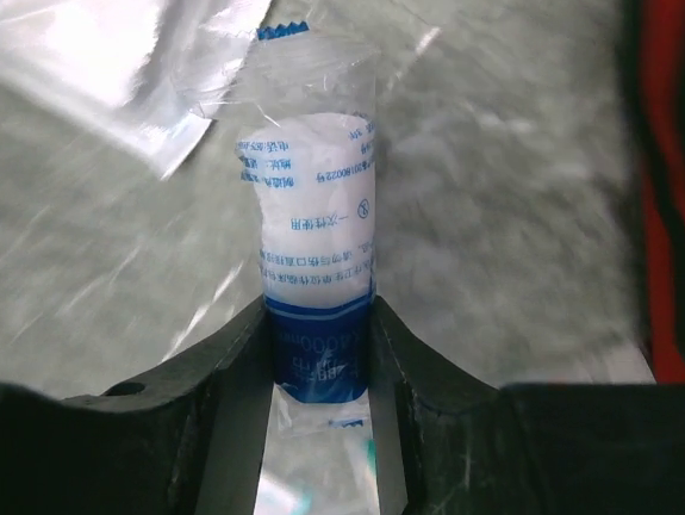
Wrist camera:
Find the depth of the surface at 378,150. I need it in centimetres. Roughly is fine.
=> 15 centimetres
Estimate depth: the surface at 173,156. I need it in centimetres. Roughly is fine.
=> 15 centimetres
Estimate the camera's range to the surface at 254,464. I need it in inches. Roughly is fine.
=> 4 inches
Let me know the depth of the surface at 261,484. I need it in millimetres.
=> 216 millimetres
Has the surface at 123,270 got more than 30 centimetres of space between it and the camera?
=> No
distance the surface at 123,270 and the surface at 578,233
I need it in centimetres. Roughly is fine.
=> 17 centimetres
